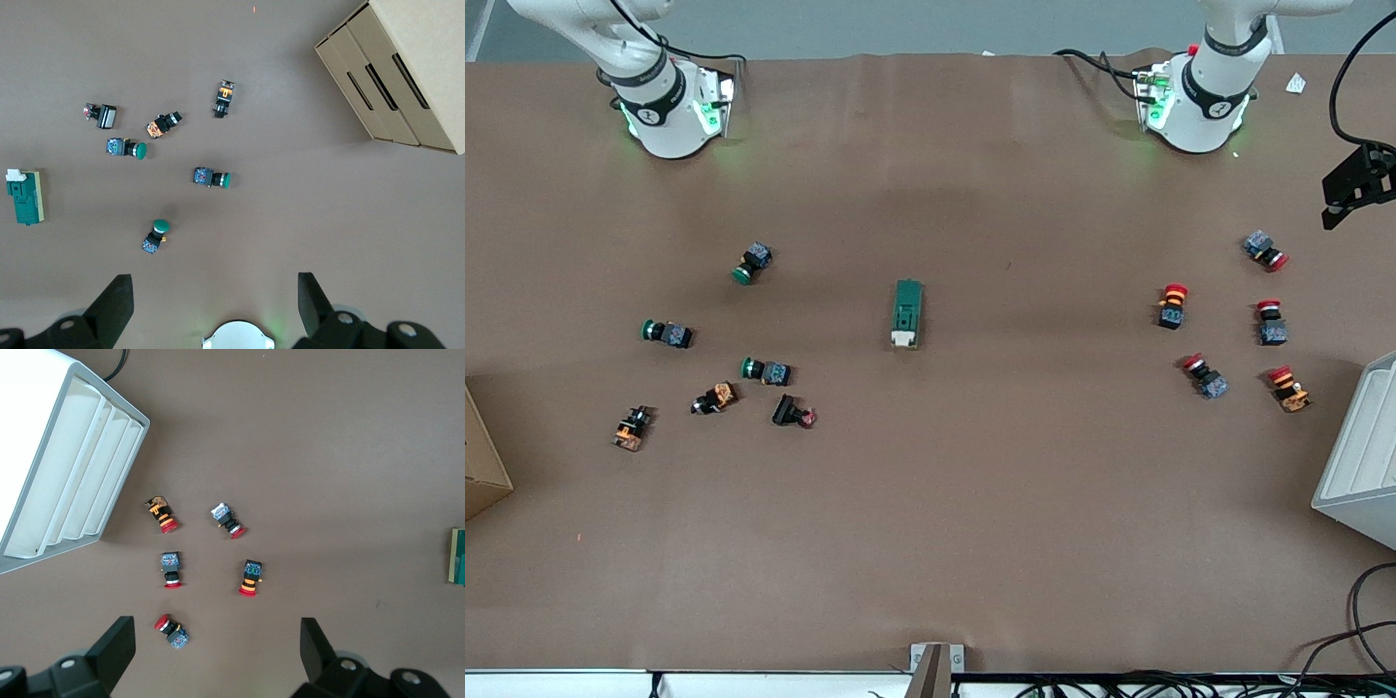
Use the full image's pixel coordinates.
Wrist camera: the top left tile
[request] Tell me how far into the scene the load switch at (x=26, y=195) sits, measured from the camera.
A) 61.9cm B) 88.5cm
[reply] A) 61.9cm
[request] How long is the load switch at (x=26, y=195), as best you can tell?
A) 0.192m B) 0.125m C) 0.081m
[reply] B) 0.125m
